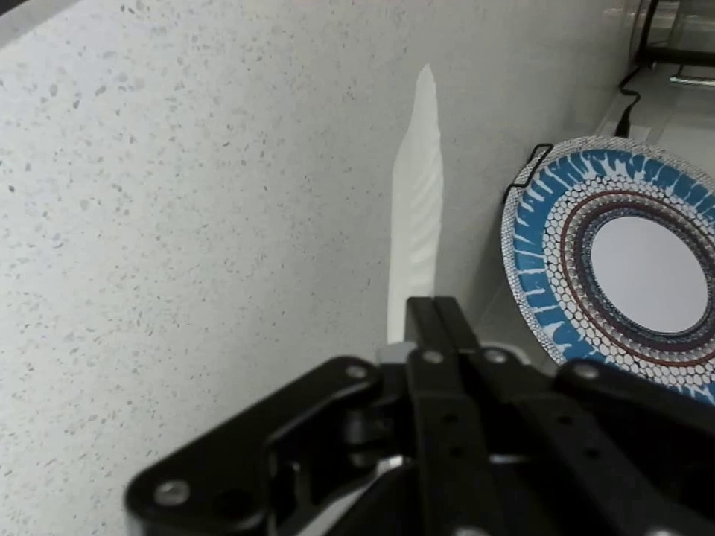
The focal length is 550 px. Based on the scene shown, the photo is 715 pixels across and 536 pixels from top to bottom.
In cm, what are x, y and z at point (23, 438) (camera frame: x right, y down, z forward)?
(-15.5, 7.9, 24.6)

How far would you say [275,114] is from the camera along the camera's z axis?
32.0 centimetres

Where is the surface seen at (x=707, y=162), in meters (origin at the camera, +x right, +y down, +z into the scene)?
(0.610, -0.184, 0.988)

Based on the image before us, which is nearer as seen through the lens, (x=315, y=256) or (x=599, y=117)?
(x=315, y=256)

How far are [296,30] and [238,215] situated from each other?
4.39 inches

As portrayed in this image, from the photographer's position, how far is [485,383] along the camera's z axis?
11.8 cm

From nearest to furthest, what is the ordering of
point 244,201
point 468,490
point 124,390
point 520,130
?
point 468,490, point 124,390, point 244,201, point 520,130

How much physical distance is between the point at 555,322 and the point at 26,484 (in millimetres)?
579

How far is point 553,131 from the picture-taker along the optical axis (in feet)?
2.702

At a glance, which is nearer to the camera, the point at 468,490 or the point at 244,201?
the point at 468,490

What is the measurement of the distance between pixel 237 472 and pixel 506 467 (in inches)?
1.81

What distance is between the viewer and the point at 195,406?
1.126 ft

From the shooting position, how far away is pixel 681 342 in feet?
2.322

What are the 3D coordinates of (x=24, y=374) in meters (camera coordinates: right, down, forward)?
(-0.148, 0.047, 0.236)

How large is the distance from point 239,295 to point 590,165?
625mm

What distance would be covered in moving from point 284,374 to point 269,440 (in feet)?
1.089

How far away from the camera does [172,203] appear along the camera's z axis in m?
0.276

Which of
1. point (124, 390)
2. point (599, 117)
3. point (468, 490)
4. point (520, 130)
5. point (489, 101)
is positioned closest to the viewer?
point (468, 490)

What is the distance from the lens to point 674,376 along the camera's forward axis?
0.674m

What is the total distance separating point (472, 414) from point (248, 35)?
0.817ft

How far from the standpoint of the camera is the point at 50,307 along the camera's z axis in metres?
0.236

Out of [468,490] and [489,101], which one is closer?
[468,490]

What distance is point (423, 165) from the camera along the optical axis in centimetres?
20.5
